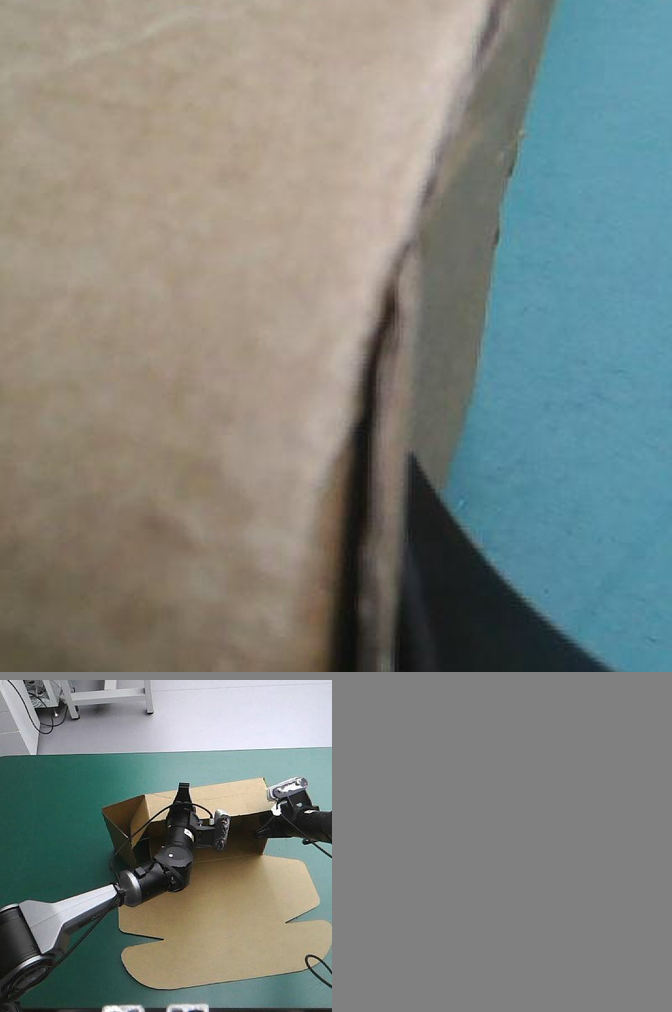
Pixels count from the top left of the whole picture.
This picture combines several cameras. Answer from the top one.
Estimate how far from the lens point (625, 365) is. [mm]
247 mm
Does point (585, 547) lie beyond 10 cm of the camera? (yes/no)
Yes
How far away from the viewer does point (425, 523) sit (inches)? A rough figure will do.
4 in
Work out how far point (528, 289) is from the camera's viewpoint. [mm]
259 mm
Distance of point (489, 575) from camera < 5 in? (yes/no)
Yes
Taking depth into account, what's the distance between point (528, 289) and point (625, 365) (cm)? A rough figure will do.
4 cm
